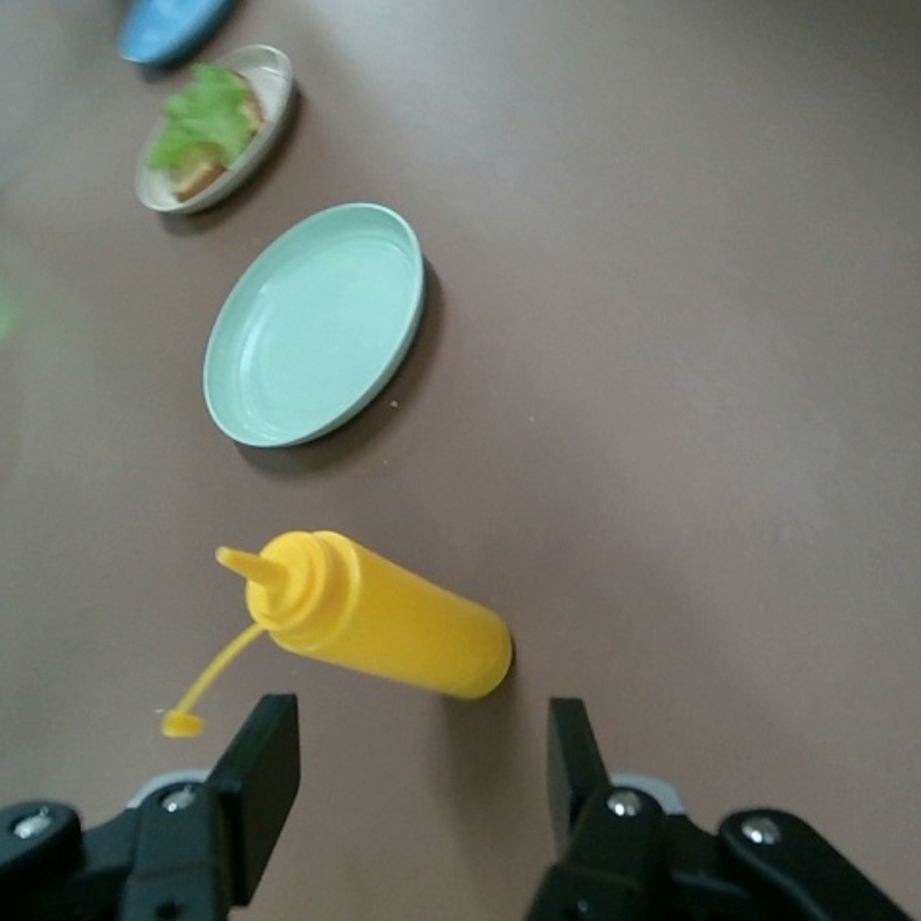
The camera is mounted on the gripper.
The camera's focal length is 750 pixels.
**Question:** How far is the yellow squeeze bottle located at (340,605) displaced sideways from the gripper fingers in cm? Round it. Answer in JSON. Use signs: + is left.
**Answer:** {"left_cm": 4}

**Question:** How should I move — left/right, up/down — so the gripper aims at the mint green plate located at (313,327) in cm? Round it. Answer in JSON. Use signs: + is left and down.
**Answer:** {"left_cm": 11, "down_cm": -12}

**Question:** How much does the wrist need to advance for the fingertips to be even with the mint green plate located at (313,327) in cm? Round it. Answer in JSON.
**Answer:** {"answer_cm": 41}

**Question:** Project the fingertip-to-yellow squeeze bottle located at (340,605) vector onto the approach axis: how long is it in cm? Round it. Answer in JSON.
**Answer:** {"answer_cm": 11}

